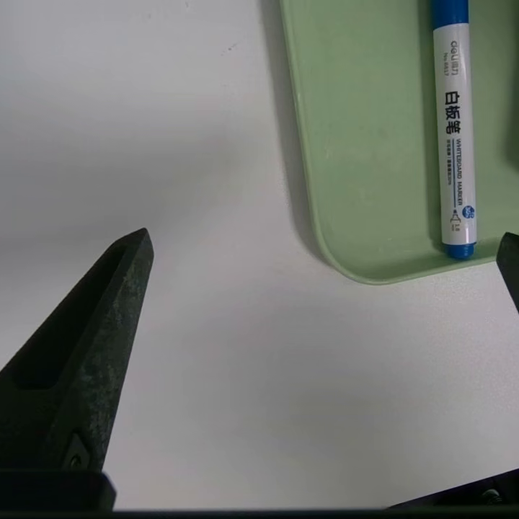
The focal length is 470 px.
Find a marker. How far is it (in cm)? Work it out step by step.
Location: (453, 222)
Opposite edges: (437, 130), (473, 128)
Size in pixels = sqrt((473 - 437)**2 + (130 - 128)**2) = 36 px
Real size ~ 1.6 cm
Distance from the camera = focal length * real size / size in pixels = 470 * 1.6 / 36 = 20.9 cm
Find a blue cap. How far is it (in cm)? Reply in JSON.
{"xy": [457, 251], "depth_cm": 22.7}
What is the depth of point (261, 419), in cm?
24.3
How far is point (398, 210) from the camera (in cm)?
23.0
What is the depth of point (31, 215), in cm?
20.2
